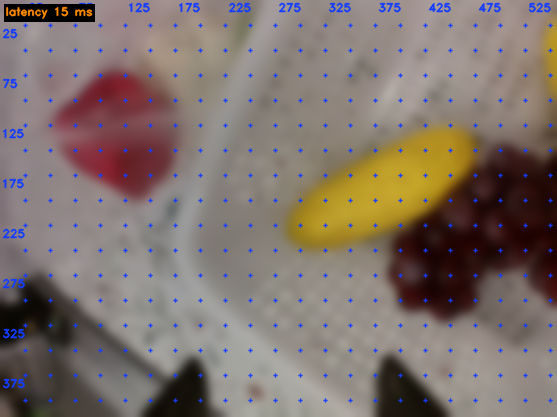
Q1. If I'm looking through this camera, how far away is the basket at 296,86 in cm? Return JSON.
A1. {"value_cm": 16.4}

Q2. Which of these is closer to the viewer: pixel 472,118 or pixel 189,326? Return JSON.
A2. {"value": "pixel 472,118"}

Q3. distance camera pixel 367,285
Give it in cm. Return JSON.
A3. {"value_cm": 21.3}

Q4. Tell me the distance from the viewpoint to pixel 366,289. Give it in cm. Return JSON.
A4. {"value_cm": 21.0}

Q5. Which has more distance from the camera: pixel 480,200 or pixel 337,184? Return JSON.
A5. {"value": "pixel 337,184"}

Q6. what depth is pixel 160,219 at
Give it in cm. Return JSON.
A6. {"value_cm": 33.1}

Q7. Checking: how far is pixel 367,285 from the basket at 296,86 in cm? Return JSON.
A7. {"value_cm": 13.0}

